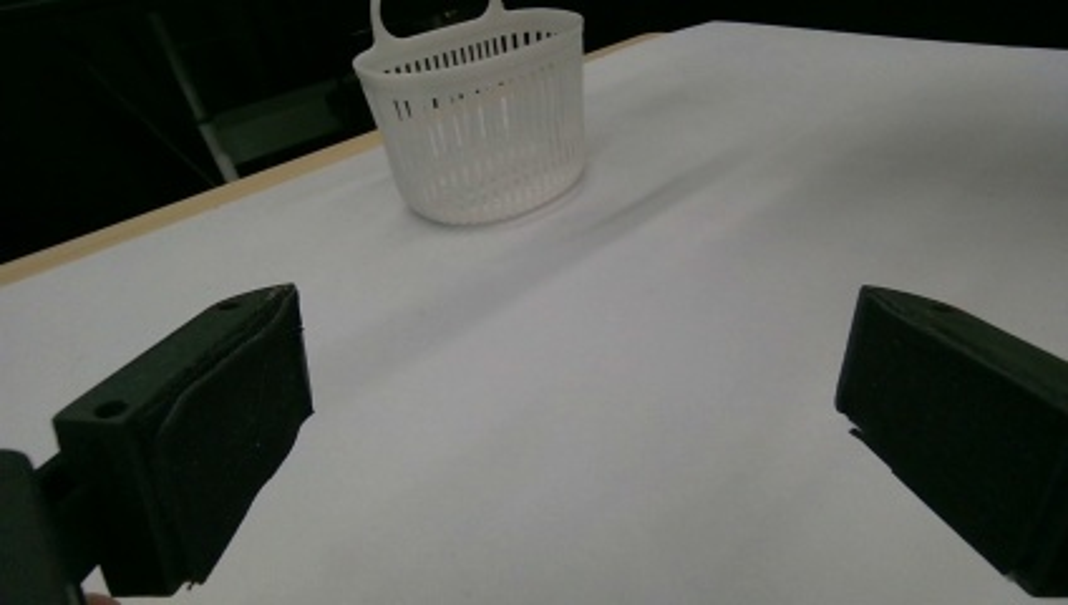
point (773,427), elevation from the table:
0 millimetres
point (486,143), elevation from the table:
52 millimetres
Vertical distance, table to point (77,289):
0 millimetres
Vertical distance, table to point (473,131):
60 millimetres
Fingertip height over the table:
95 millimetres
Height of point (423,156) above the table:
48 millimetres
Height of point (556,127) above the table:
49 millimetres
